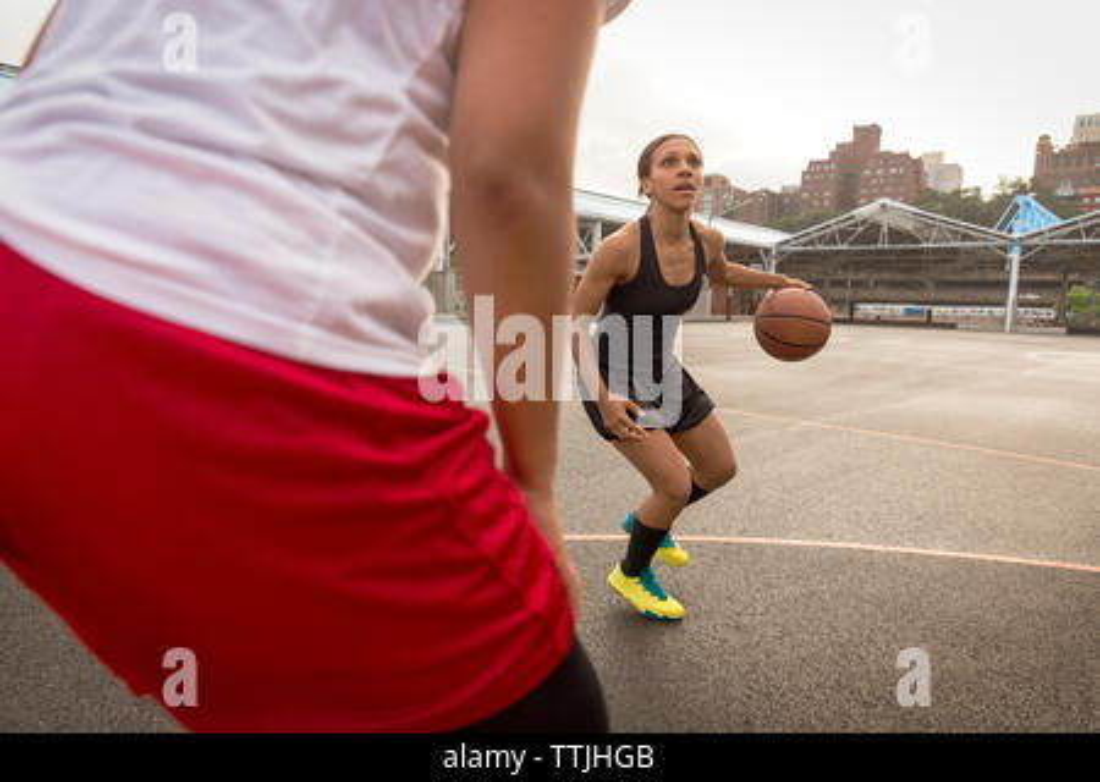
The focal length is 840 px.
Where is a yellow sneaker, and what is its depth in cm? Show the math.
Location: (646, 595)
Edges: (612, 573), (680, 617)
Span in the image = √((680 - 612)² + (617 - 573)²) = 81 px
Physical span ≈ 22.6 cm
Depth = focal length · physical span / span in the image = 840 · 22.6 / 81 = 234.4 cm
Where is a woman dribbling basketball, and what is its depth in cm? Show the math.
Location: (651, 370)
Edges: (651, 614), (666, 135)
Span in the image = √((666 - 651)² + (614 - 135)²) = 479 px
Physical span ≈ 138.4 cm
Depth = focal length · physical span / span in the image = 840 · 138.4 / 479 = 242.7 cm
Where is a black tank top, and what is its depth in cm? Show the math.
Location: (646, 321)
Edges: (622, 392), (690, 226)
Span in the image = √((690 - 622)² + (392 - 226)²) = 179 px
Physical span ≈ 53.1 cm
Depth = focal length · physical span / span in the image = 840 · 53.1 / 179 = 249.2 cm
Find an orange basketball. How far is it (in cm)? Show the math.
Location: (793, 323)
Edges: (756, 333), (832, 316)
Span in the image = √((832 - 756)² + (333 - 316)²) = 78 px
Physical span ≈ 26.6 cm
Depth = focal length · physical span / span in the image = 840 · 26.6 / 78 = 286.5 cm
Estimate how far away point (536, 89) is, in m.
0.81
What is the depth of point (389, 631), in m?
0.81
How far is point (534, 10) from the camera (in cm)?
81.2
